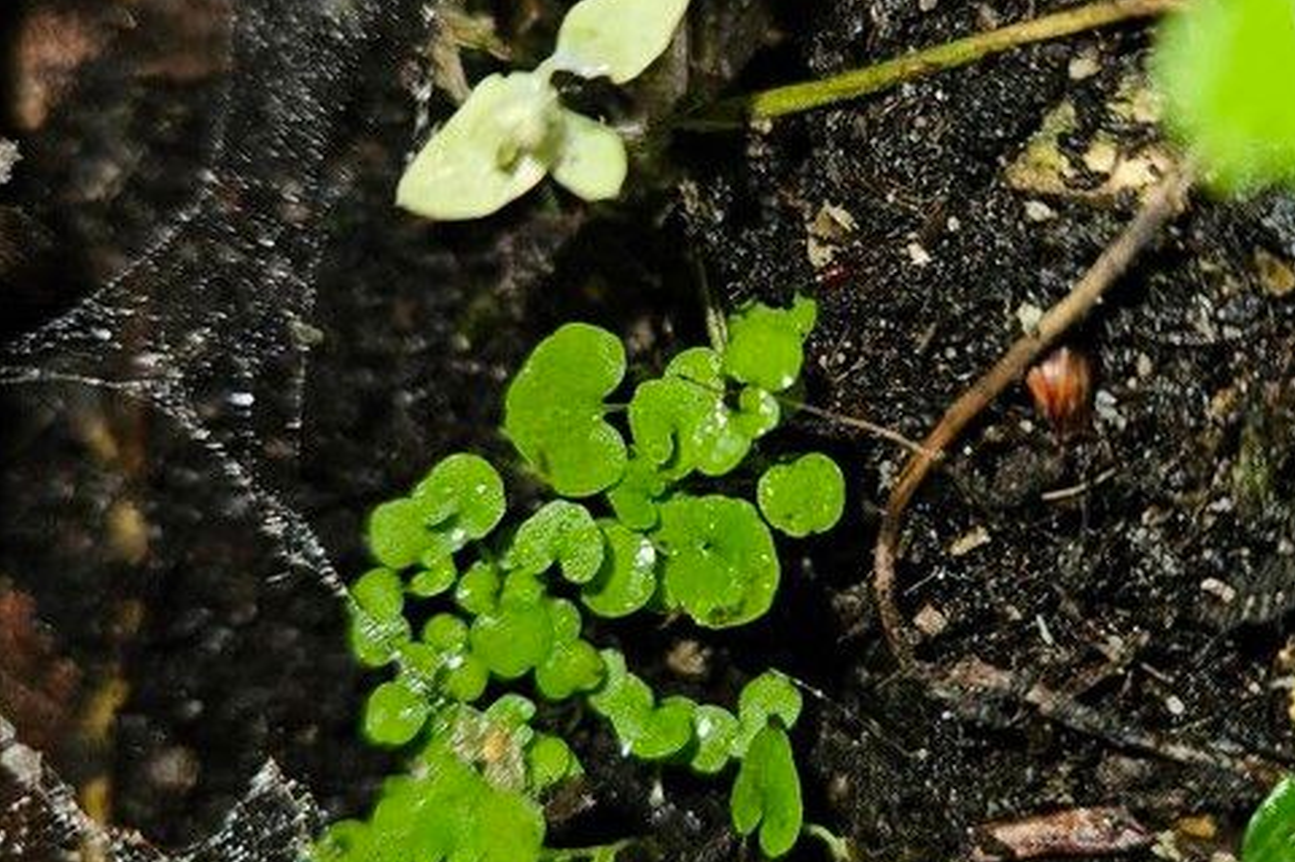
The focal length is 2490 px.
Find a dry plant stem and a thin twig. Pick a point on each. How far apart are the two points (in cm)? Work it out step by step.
Dry plant stem: at (1010, 375), depth ≈ 13.4 cm
Thin twig: at (935, 60), depth ≈ 13.5 cm
Gap in the image plane ≈ 1.8 cm
Depth gap = 13.5 − 13.4 = 0.1 cm
Straight-line distance = √(gap in the image plane² + depth gap²) = √(1.8² + 0.1²) = 1.8 cm
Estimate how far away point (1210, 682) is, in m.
0.13
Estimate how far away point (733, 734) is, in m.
0.13
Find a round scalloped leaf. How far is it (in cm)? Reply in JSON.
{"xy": [569, 410], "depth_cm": 12.9}
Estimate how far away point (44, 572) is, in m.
0.14
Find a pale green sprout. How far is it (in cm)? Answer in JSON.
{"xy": [537, 111], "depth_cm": 12.5}
